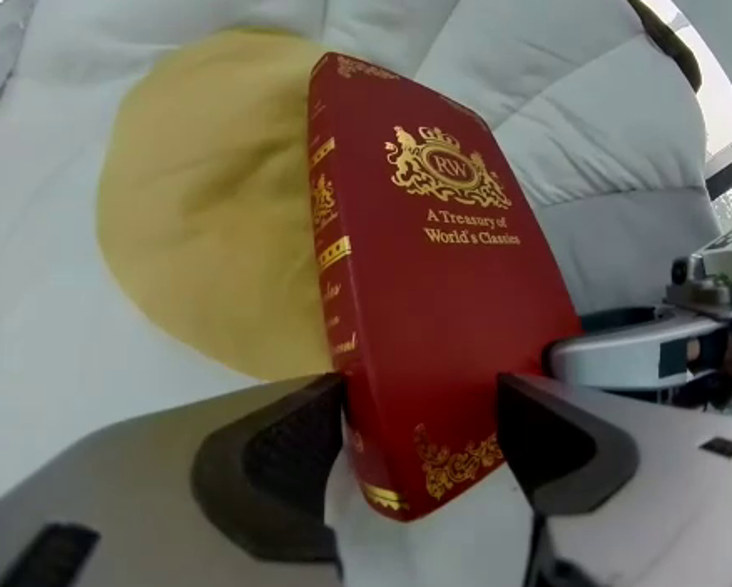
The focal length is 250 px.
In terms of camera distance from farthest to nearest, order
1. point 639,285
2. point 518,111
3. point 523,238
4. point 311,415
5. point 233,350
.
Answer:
point 518,111 → point 639,285 → point 523,238 → point 233,350 → point 311,415

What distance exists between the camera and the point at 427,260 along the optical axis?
10.7 cm

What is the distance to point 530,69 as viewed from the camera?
19.5 cm

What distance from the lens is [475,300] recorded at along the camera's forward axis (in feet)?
0.35

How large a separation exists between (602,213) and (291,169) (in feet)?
1.11

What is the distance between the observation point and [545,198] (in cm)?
25.4

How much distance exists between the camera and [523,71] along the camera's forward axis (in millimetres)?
201

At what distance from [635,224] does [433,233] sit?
0.29 meters

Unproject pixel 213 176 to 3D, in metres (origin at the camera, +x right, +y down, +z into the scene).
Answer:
(-0.096, -0.067, 0.137)

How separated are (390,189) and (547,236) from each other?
24.3cm

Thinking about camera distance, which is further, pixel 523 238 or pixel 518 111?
pixel 518 111

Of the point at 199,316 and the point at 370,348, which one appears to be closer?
the point at 370,348

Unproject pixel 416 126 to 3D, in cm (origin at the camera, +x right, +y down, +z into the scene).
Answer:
(3.1, -11.5, 14.8)

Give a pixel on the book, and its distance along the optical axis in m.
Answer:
(438,288), 0.105 m

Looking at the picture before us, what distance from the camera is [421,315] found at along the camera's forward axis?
0.10 m

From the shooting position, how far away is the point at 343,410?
97 millimetres

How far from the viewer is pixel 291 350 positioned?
0.13 meters

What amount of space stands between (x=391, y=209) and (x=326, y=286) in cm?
4.4
